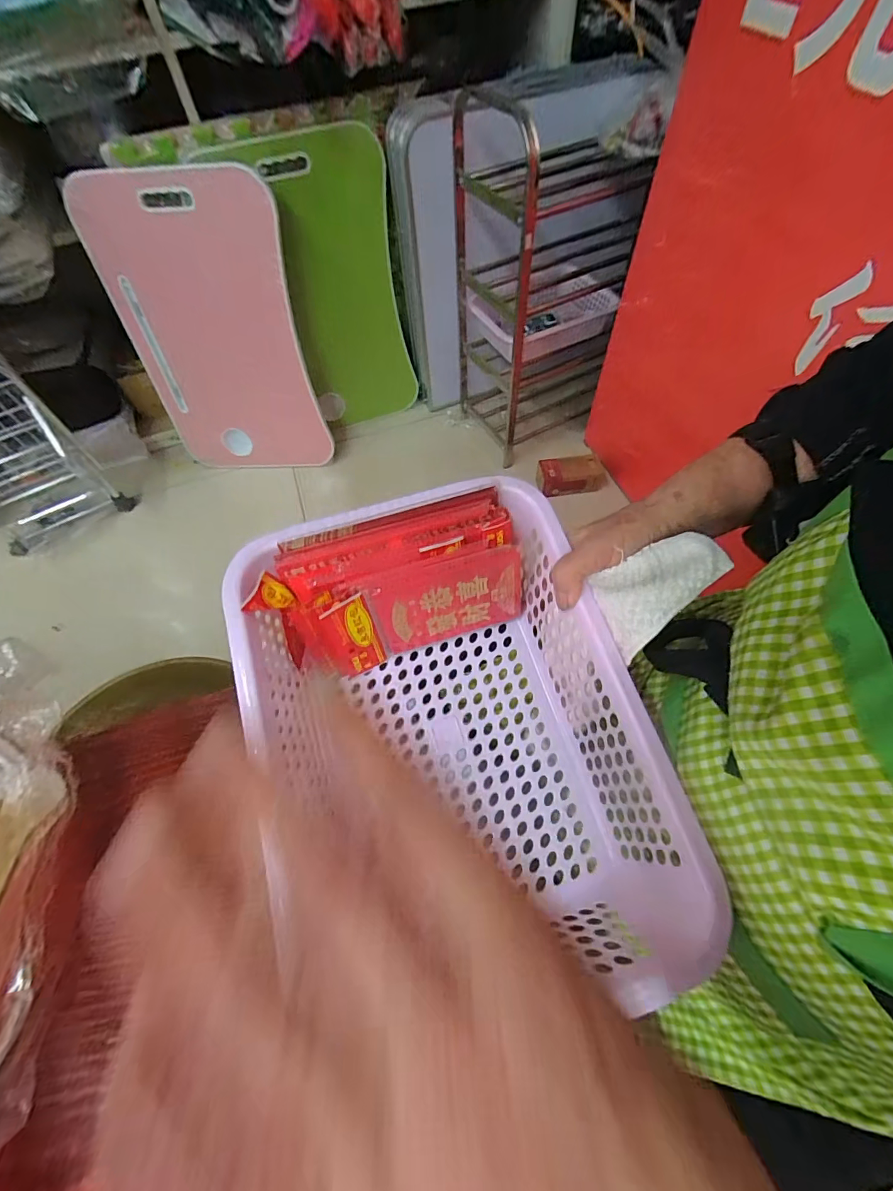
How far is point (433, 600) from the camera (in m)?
0.362
